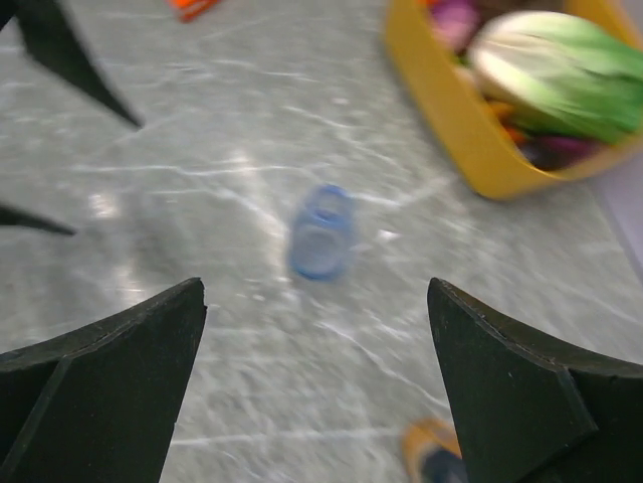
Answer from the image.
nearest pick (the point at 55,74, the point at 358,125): point at 55,74
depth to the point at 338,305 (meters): 0.437
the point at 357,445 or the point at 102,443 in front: point at 102,443
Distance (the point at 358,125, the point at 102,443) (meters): 0.451
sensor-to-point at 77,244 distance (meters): 0.412
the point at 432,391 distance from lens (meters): 0.431
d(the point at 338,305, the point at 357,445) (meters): 0.145
